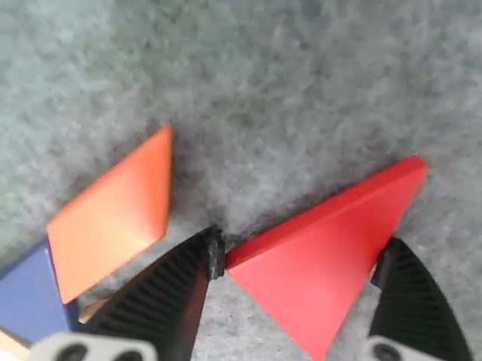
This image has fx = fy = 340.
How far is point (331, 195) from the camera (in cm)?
10.3
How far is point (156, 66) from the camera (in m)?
0.083
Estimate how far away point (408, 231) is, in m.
0.109
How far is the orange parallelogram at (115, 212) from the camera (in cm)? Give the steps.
Real size ≈ 2.5 cm
Endpoints: (92, 183), (145, 249)
Size in pixels = √((145 - 92)² + (249 - 183)²) = 85 px
Distance from the camera = focal length · real size / size in pixels = 340 · 2.5 / 85 = 10.0 cm
